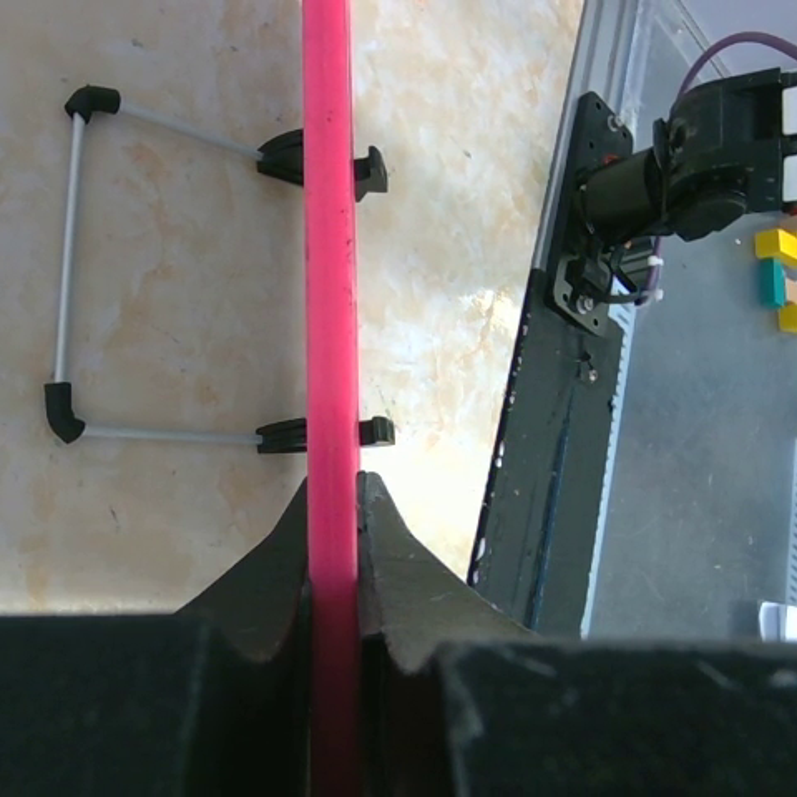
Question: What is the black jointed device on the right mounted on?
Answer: A black plate on the dark rail

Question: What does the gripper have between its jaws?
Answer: A long pink stick

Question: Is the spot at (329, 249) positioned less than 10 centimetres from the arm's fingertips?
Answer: Yes

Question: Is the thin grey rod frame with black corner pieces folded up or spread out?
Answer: It is spread out, with its rods forming an open, roughly rectangular shape.

